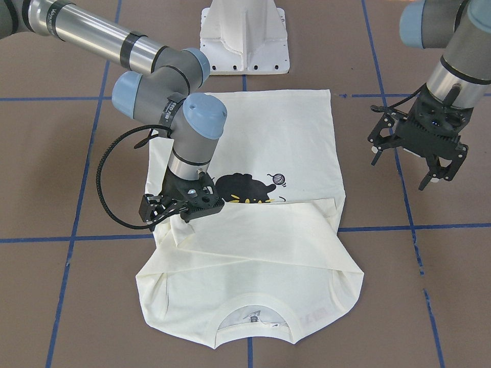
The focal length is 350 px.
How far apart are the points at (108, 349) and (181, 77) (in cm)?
56.4
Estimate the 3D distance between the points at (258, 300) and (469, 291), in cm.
48.2
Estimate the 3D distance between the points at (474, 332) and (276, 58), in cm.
87.1
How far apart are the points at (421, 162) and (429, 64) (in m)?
0.35
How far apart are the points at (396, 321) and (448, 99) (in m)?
0.50
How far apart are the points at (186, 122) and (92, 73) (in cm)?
59.7
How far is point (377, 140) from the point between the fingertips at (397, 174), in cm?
7.7
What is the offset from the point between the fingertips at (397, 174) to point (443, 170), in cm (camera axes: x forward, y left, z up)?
-5.2, -5.8, 0.4
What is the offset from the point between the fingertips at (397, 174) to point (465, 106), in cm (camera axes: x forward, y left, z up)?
-15.6, -3.6, 8.7
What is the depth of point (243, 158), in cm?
91.6
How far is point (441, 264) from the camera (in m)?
0.82
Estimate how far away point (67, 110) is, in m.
0.96
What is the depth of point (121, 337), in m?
0.73
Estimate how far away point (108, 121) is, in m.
0.94
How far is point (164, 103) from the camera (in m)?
0.60
